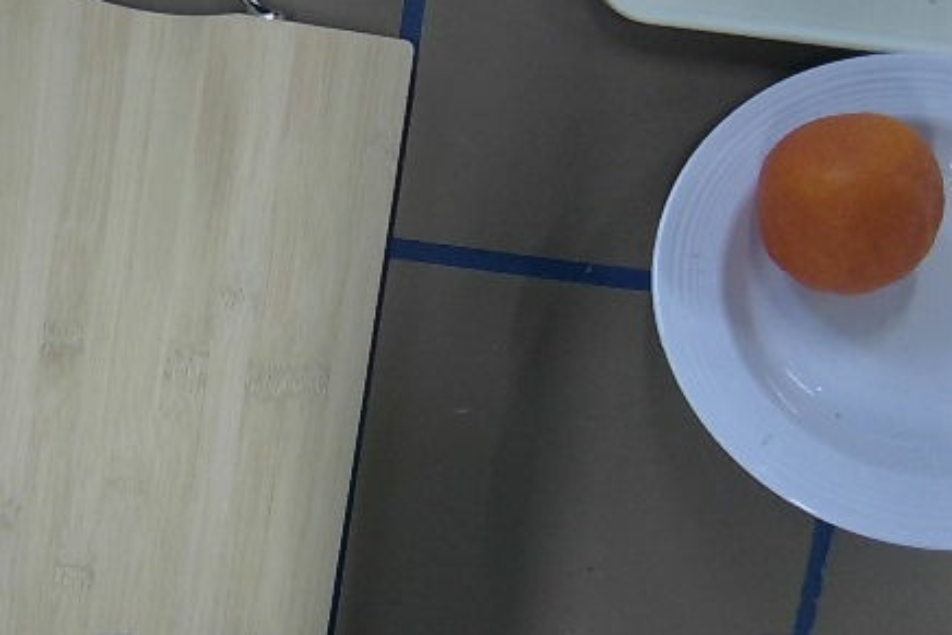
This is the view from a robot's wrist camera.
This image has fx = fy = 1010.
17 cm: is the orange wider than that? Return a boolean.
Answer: False
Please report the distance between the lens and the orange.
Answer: The orange sits about 43.5 cm away.
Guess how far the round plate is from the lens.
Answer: 49.8 cm from the camera.
